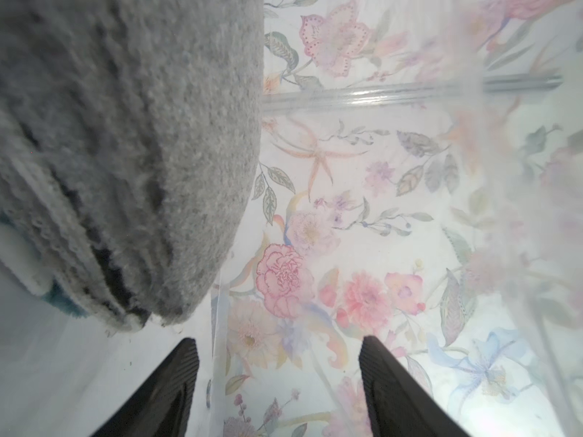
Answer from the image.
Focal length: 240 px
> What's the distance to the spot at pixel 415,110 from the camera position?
Approx. 679 millimetres.
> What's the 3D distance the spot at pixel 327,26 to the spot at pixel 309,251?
Approx. 445 millimetres.
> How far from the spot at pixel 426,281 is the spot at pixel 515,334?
Approx. 213 millimetres.
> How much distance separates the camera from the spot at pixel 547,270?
Approx. 602 millimetres.
